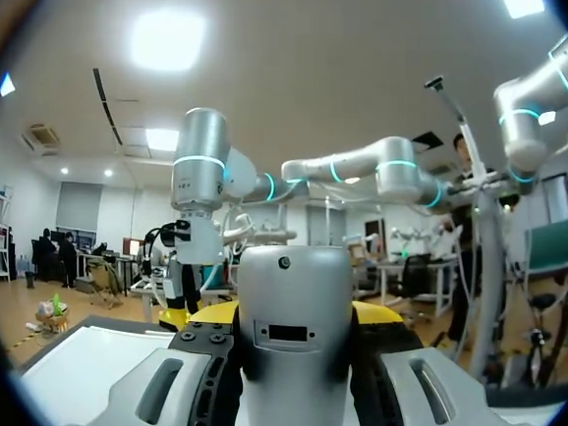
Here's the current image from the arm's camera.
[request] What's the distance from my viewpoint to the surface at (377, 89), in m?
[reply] Roughly 1.789 m
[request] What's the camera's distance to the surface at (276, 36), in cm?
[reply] Roughly 126.9 cm
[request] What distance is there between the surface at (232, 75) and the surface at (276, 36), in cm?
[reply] Roughly 63.0 cm
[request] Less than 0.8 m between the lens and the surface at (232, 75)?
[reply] No
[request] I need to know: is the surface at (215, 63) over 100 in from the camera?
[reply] No
